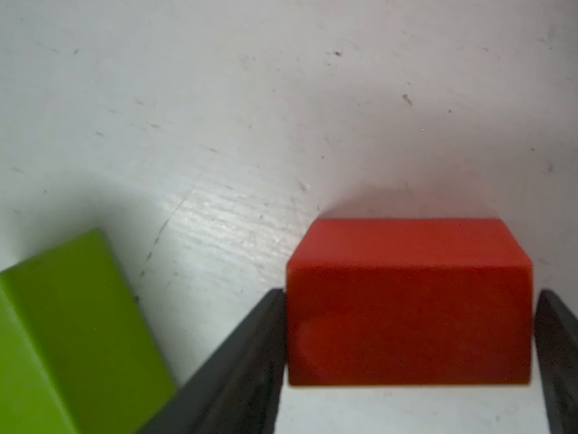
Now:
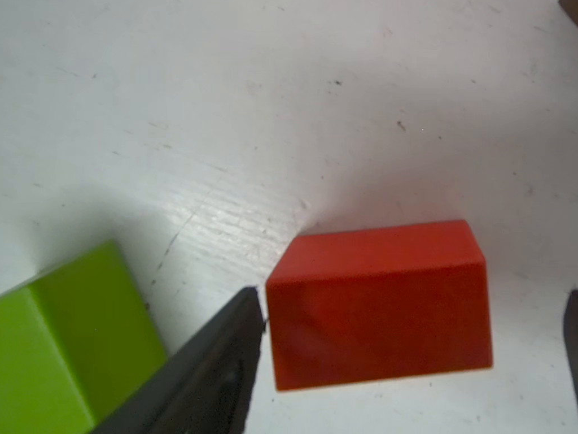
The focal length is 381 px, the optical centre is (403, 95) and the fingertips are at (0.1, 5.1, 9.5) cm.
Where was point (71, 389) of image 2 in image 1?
[48, 390]
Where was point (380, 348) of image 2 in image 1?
[406, 351]
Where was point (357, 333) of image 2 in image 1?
[381, 331]
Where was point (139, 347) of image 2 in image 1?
[129, 344]
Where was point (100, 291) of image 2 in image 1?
[83, 282]
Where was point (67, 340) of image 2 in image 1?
[43, 335]
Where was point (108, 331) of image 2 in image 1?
[91, 326]
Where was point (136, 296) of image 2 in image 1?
[125, 289]
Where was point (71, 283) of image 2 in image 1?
[49, 272]
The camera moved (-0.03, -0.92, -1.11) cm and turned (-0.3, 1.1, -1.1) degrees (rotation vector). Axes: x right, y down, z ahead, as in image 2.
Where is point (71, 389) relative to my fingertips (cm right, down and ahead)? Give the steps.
Same point in image 1: (48, 390)
Lens distortion: small
With the camera's turn undone = (48, 390) rotated by (0.3, -1.1, 1.1) degrees = (30, 385)
Parallax in x = 30 − 71 = -41 px
Pixels from centre = 30 − 403 = -373 px
Depth = (focal length × move right − pixels from centre × move ahead) ÷ parallax = (381 × (-0.03) − (-373) × (-1.11)) ÷ (-41) = (-11.43 − 414.03) ÷ (-41) = -425.46 ÷ (-41) = 10.4 cm
Right of the camera ≈ -9.1 cm
Down from the camera ≈ 7.5 cm
From the fingertips = (right, down, depth) − fingertips = (-9.1, 7.5, 10.4) − (0.1, 5.1, 9.5) = (-9.2, 2.4, 0.9) cm
Between the fingers? no
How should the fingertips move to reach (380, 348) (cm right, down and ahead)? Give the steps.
Same point in image 1: (406, 351)
Lens distortion: small, but non-square pixels can throw off triangulation
Depth ≈ 9.7 cm
Right of the camera ≈ -0.6 cm
Down from the camera ≈ 6.0 cm
From the fingertips = (right, down, depth) − fingertips = (-0.6, 6.0, 9.7) − (0.1, 5.1, 9.5) = (-0.7, 0.9, 0.2) cm
Between the fingers? yes
